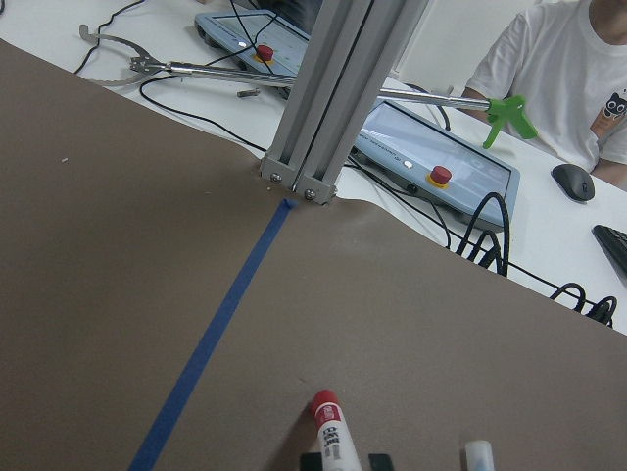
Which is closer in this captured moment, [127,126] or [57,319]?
[57,319]

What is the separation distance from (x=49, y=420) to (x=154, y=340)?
0.211 feet

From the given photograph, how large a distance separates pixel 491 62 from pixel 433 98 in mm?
510

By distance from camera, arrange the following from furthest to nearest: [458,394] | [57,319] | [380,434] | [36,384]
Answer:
1. [458,394]
2. [380,434]
3. [57,319]
4. [36,384]

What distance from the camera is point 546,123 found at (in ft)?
4.004

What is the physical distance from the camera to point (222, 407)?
25.0 centimetres

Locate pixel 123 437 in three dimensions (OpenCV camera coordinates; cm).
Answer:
(-9.3, 9.8, 22.2)

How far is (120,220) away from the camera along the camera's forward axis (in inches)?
12.52

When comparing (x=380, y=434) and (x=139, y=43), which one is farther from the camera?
(x=139, y=43)

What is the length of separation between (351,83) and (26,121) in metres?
0.253

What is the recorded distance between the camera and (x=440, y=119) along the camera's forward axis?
0.950m

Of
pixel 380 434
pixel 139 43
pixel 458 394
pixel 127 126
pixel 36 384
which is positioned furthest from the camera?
pixel 139 43

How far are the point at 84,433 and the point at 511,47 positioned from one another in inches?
50.29

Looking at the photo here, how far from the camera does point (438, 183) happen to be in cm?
66.7

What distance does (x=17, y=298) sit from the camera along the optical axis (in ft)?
0.826

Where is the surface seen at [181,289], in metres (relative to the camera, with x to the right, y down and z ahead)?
(-0.085, 0.034, 0.295)

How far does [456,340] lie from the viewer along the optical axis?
13.90 inches

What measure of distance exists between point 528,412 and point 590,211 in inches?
28.08

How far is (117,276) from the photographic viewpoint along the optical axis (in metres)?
0.285

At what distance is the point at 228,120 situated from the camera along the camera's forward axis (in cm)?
66.3

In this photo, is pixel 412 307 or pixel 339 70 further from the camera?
pixel 412 307

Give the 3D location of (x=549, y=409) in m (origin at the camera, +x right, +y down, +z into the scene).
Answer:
(0.175, 0.128, 0.337)

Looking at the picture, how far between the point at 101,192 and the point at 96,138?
65 millimetres
